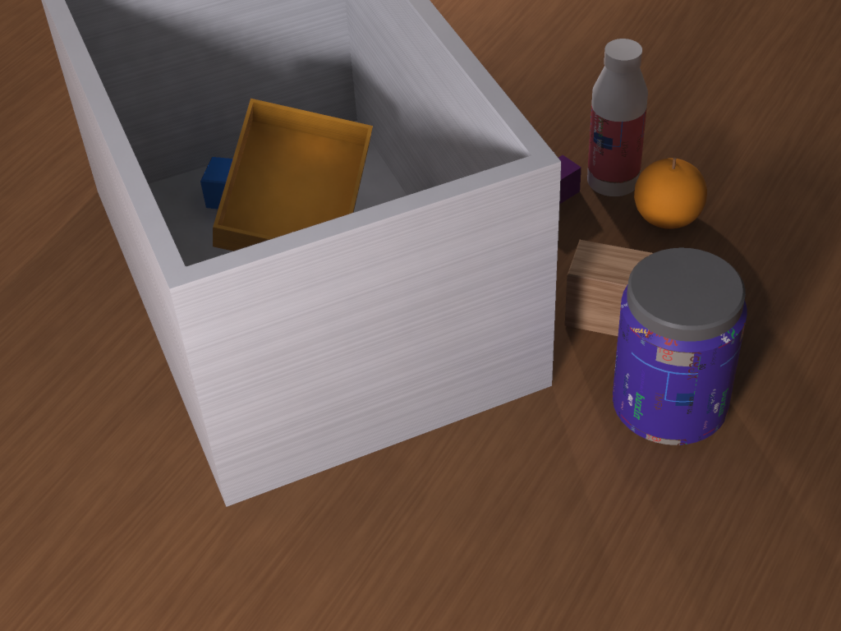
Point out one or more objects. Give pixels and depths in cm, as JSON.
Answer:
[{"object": "bottle", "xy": [618, 121], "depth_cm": 108.5}, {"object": "jar", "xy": [678, 345], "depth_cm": 87.6}]

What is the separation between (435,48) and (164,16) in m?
0.256

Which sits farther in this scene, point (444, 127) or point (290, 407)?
point (444, 127)

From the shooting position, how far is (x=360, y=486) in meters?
0.942

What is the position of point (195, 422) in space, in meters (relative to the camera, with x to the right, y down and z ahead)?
(-0.164, 0.078, 0.956)

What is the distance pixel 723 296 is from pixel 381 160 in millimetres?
409

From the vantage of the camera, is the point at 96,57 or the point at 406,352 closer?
the point at 406,352

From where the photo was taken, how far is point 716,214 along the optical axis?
3.681 feet

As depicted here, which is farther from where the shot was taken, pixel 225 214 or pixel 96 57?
pixel 96 57

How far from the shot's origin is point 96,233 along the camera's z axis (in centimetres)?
114.2

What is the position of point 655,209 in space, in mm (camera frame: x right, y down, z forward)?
(194, -87, 1082)

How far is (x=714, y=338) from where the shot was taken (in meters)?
0.876

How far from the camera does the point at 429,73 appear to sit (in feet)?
3.229

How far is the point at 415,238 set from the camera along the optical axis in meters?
0.832

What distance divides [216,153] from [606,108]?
355 mm

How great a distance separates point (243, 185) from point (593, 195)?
31.6 centimetres

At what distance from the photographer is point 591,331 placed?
103.5 cm

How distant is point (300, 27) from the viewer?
113.5cm
